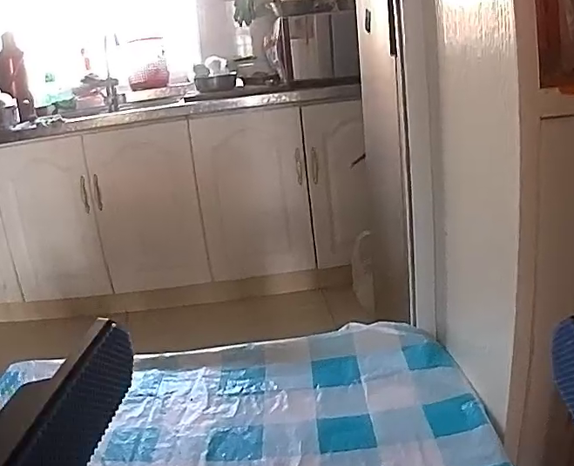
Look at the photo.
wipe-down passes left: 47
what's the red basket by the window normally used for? holding or draining kitchen items
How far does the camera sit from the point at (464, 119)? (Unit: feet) 1.6 feet
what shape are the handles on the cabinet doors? They're long and narrow, mounted upright.
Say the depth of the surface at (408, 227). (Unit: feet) 2.0 feet
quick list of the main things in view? cabinets, countertop, faucet, red basket, checkered tablecloth, window
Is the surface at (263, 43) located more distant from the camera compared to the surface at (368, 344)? yes
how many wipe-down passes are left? 47 passes
